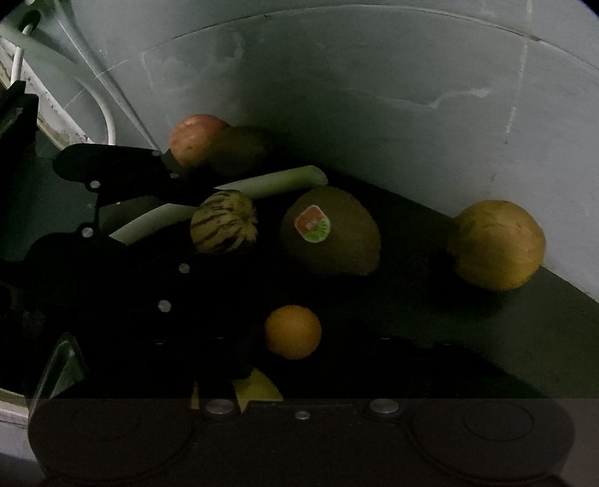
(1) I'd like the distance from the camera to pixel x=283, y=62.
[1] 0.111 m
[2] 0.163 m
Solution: 2
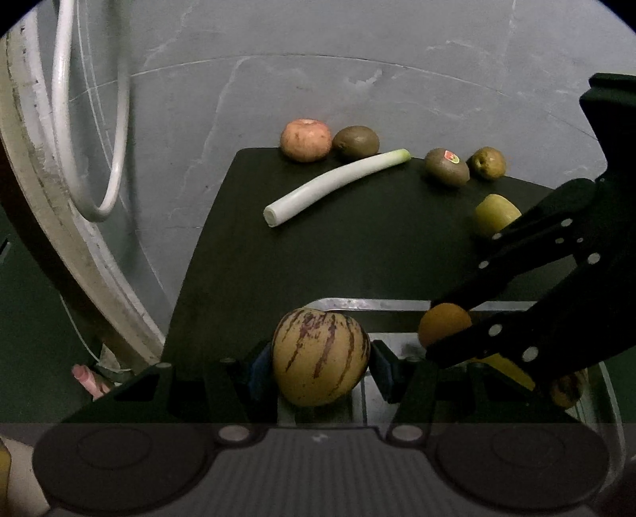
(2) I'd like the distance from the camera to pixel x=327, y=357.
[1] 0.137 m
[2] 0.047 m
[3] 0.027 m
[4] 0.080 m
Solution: 1
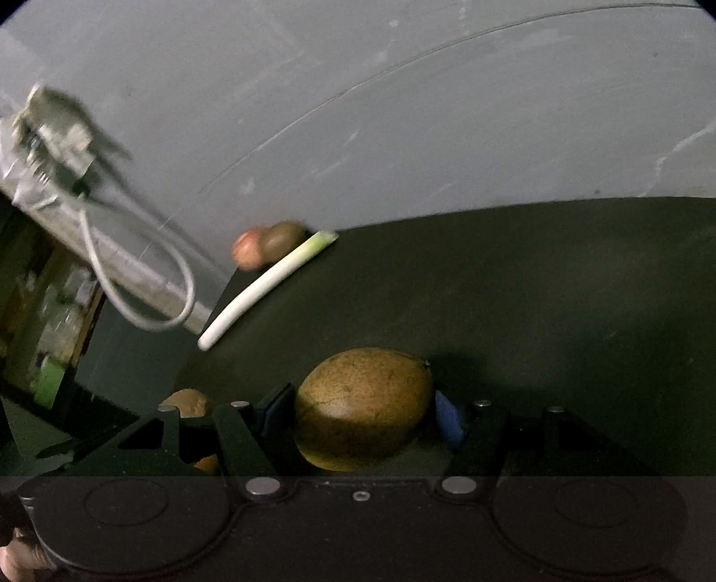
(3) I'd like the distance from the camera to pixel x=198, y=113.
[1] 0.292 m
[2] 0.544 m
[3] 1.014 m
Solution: 1
